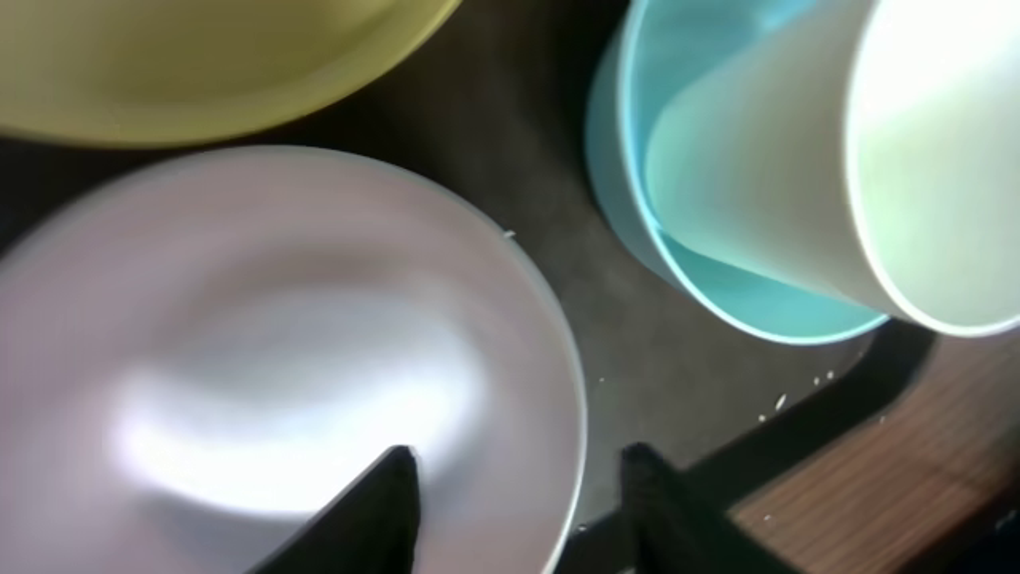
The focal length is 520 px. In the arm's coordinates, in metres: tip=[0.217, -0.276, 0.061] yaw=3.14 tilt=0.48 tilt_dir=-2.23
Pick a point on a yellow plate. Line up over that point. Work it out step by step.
Yellow plate: at (133, 72)
Going straight down, the gripper lands at: (463, 407)
Error right in the image ≈ -0.076 m
Error up in the image ≈ 0.082 m
Image right, in the arm's axes = (cos(yaw), sin(yaw)) = (cos(3.14), sin(3.14)) = (-1.000, 0.002)
Image up, in the arm's axes = (-sin(yaw), cos(yaw)) = (-0.002, -1.000)
Move = error right * image right + error up * image up = -0.076 * (-1.000, 0.002) + 0.082 * (-0.002, -1.000) = (0.076, -0.082) m
New position = tip + move = (0.217, -0.276) + (0.076, -0.082) = (0.293, -0.358) m
Distance to move = sqrt(0.076^2 + (-0.082)^2) = 0.112 m
Lined up already (within 0.02 m)? 0.112 >= 0.02, so no
